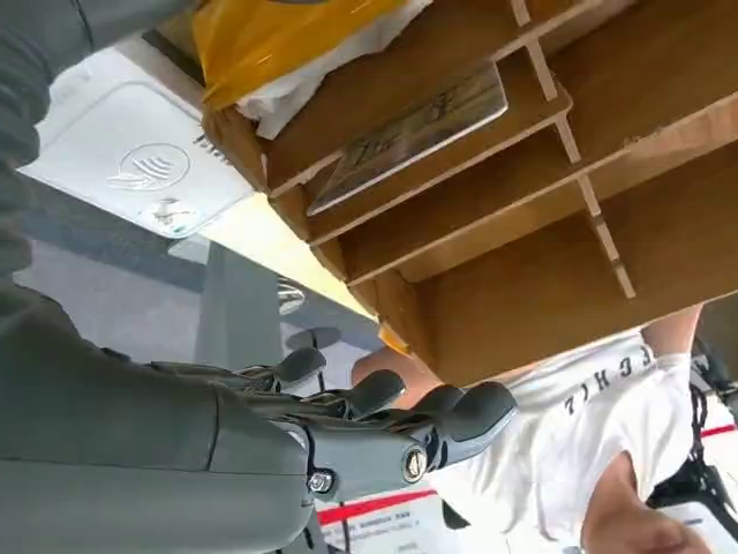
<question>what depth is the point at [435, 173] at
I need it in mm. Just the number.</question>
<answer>173</answer>
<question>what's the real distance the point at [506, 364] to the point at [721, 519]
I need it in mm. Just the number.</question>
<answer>1658</answer>
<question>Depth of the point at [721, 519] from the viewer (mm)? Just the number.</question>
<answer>1433</answer>
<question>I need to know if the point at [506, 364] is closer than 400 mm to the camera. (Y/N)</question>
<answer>Y</answer>
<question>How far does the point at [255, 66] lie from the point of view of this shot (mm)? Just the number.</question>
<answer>164</answer>
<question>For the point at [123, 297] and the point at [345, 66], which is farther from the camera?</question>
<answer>point at [123, 297]</answer>
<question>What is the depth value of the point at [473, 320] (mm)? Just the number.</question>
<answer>262</answer>
